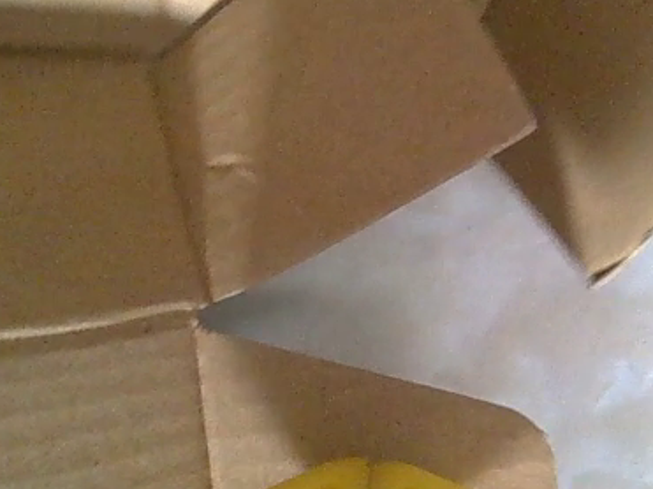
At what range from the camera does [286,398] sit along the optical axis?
0.325 feet

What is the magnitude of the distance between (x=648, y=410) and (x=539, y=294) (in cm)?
3.4

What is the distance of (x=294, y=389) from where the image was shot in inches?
3.94

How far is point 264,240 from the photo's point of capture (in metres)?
0.104

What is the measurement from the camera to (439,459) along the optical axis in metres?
0.099

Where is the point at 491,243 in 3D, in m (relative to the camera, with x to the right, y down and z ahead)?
(0.033, 0.000, 0.135)

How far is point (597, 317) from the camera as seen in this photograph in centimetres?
14.0

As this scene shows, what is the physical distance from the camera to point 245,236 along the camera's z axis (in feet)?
0.344

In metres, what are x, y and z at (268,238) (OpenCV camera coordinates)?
(-0.008, -0.001, 0.104)

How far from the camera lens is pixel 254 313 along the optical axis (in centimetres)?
11.9

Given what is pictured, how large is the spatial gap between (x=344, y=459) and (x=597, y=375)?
6.8 cm

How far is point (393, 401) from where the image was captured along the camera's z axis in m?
0.101

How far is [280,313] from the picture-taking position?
12.0 centimetres

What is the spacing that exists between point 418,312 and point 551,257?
32mm

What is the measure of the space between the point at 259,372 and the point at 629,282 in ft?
0.284

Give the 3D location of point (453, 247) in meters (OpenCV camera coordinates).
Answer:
(0.024, 0.001, 0.133)

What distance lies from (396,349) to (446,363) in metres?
0.010
